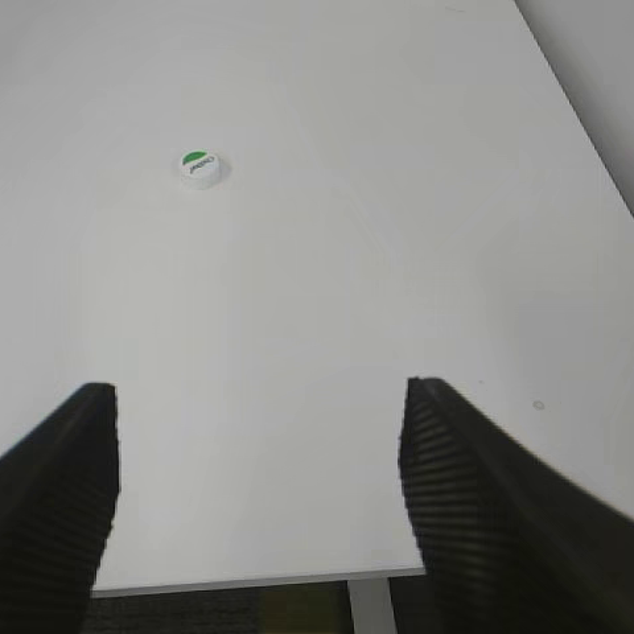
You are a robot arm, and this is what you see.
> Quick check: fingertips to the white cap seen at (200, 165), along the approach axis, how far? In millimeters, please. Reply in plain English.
In the pointing direction, the distance still to close between the jaws and the white cap seen at (200, 165) is 438 mm.
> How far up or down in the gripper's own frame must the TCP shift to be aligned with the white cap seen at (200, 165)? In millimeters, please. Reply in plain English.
The TCP, moving up or down in the gripper's frame to center on the white cap seen at (200, 165), needs to go 53 mm down.
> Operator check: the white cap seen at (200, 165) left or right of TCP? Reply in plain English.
In the photo, the white cap seen at (200, 165) is found to the left of the gripper.
